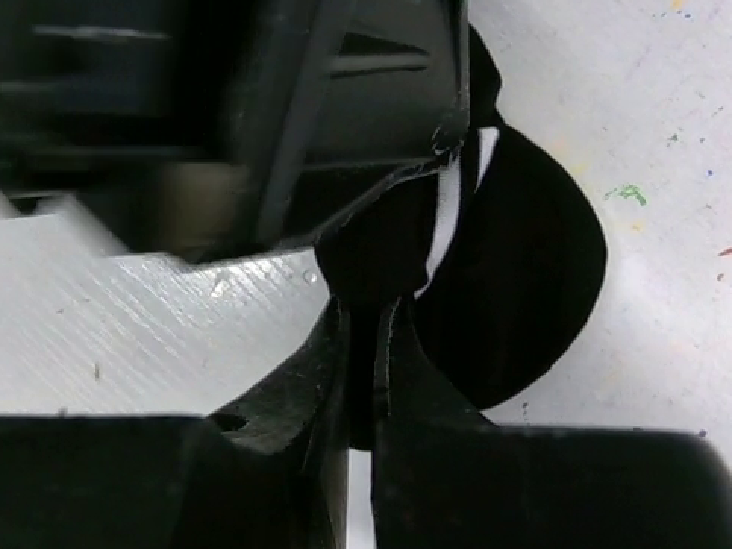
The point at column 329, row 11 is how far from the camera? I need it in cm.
Depth: 5.8 cm.
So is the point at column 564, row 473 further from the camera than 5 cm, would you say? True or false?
false
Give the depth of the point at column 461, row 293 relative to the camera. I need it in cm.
15.4 cm from the camera.
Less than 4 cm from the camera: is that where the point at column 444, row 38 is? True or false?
false
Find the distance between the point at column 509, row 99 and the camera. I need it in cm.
Close to 15.2 cm.
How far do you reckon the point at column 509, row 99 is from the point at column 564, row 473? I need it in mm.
Just about 135 mm.
